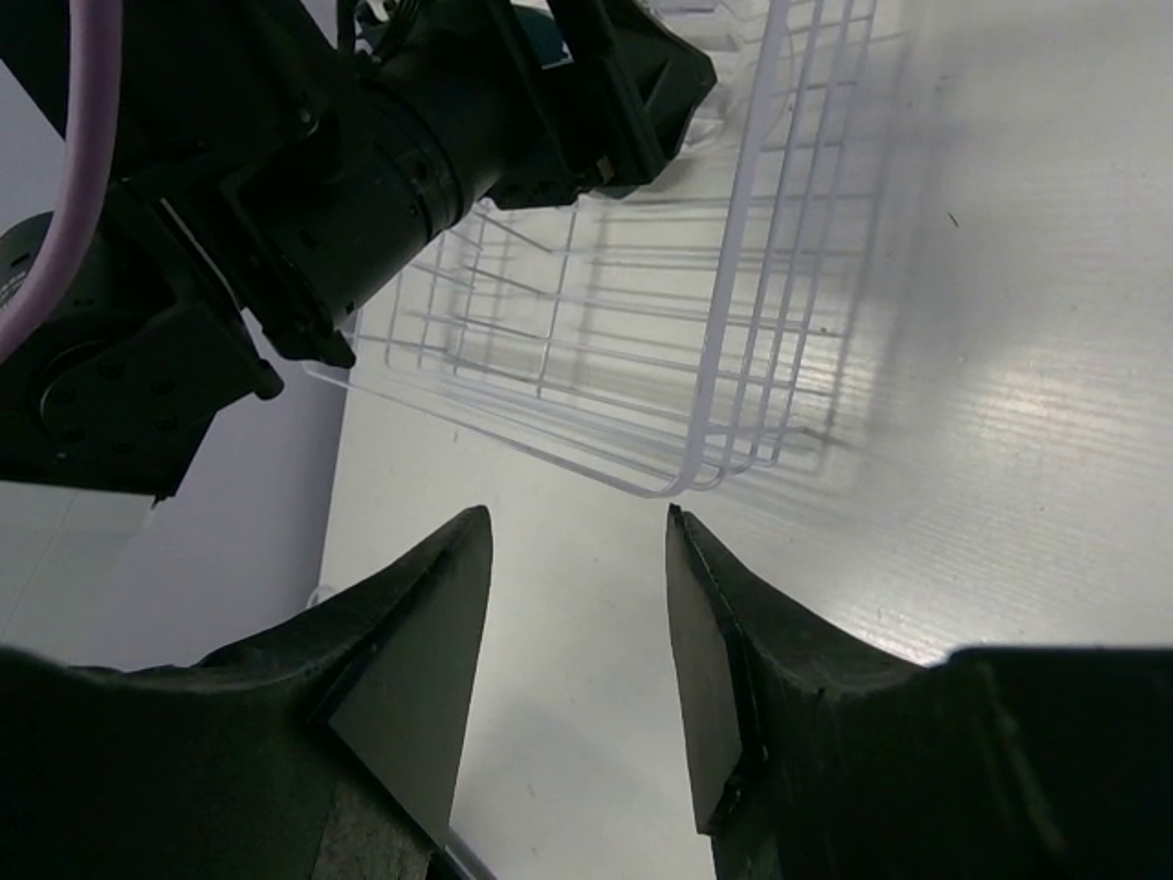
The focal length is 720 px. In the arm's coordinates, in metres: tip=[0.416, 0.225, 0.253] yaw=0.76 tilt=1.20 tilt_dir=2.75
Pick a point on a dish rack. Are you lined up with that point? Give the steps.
Dish rack: pixel (646, 340)
Where the gripper would land, going straight down: (989, 532)
Offset right in the picture ≈ -0.196 m
Offset up in the picture ≈ 0.123 m
Picture right, in the arm's axes = (cos(yaw), sin(yaw)) = (cos(0.76), sin(0.76)) = (0.725, 0.689)
Picture up, in the arm's axes = (-sin(yaw), cos(yaw)) = (-0.689, 0.725)
Move = offset right × picture right + offset up × picture up = -0.196 × (0.725, 0.689) + 0.123 × (-0.689, 0.725) = (-0.227, -0.046) m
Goal = tip + move = (0.416, 0.225) + (-0.227, -0.046) = (0.189, 0.179) m
Length of the move = √((-0.227)² + (-0.046)²) = 0.232 m
Lined up (within 0.02 m)? 0.232 ≥ 0.02, so no
